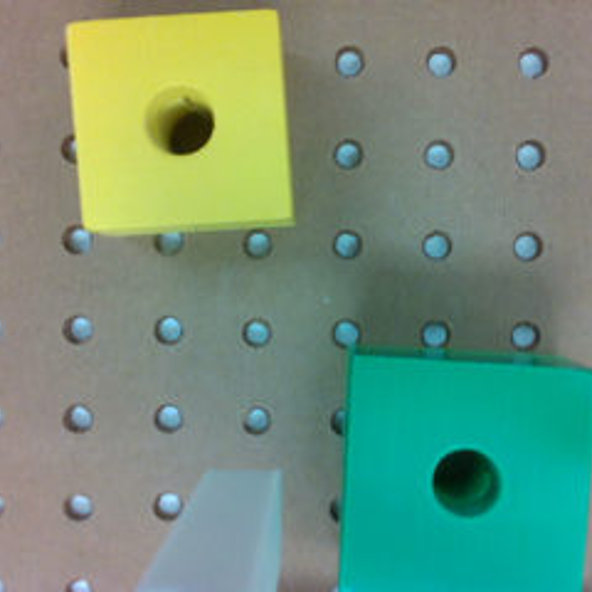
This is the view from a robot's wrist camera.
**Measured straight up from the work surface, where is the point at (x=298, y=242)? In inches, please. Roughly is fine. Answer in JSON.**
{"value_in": 0}

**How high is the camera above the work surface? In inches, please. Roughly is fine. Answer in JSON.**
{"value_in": 8}

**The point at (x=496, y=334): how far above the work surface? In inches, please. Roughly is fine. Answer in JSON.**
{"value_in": 0}

